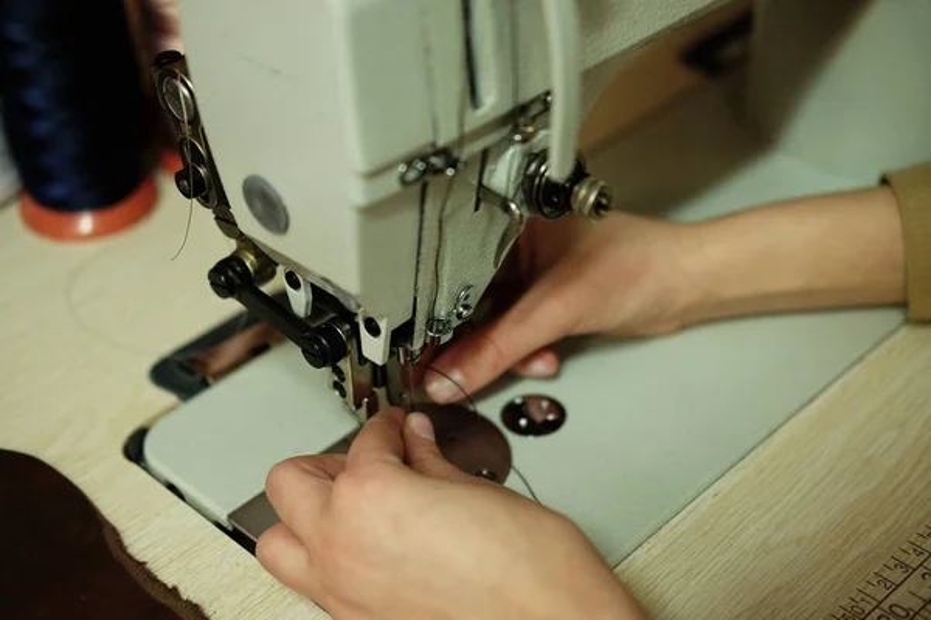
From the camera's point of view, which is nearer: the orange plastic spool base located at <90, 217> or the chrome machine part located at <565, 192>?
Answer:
The chrome machine part.
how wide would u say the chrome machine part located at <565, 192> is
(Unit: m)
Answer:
0.029 meters.
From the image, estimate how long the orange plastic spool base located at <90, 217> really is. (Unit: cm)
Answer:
7.9 centimeters.
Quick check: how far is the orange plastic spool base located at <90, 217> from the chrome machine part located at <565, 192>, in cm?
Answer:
39.0 centimeters.
